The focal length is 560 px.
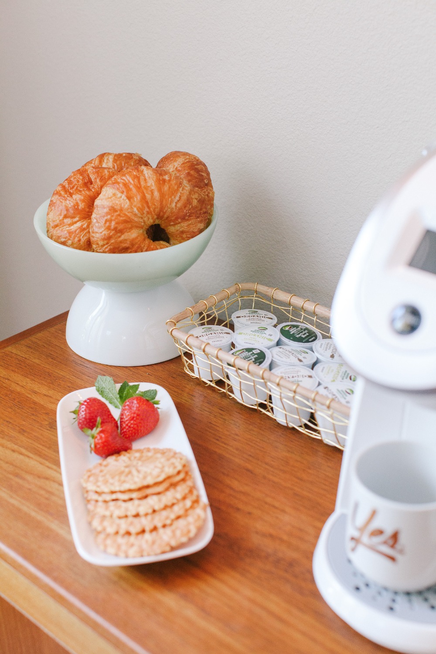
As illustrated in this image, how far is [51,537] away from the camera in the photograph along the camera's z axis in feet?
1.77

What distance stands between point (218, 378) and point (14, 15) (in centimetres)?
94

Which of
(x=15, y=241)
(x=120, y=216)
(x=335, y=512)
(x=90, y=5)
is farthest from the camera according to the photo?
(x=15, y=241)

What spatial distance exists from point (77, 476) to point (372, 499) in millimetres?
323

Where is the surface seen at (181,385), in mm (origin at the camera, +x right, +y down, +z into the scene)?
(-52, 82, 787)

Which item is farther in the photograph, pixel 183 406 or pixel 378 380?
pixel 183 406

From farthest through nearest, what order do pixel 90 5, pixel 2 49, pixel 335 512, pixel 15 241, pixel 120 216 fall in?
1. pixel 15 241
2. pixel 2 49
3. pixel 90 5
4. pixel 120 216
5. pixel 335 512

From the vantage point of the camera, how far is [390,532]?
1.34 feet

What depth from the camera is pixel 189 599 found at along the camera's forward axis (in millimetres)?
473

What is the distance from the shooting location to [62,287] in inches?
55.8

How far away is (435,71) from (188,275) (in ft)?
1.84

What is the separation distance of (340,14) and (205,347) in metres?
0.47

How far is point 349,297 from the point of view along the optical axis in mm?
366

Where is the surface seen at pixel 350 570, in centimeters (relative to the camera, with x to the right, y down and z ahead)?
(11, 20, 47)

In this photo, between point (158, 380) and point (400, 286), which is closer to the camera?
point (400, 286)

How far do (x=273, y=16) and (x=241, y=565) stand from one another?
0.72m

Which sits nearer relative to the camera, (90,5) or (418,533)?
(418,533)

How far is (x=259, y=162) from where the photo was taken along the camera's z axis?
89 cm

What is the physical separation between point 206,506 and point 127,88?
0.80m

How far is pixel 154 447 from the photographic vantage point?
2.02 ft

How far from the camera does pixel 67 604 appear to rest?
48 centimetres

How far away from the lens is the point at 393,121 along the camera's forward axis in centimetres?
73

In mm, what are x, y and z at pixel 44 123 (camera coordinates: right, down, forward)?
(-385, -451, 1234)
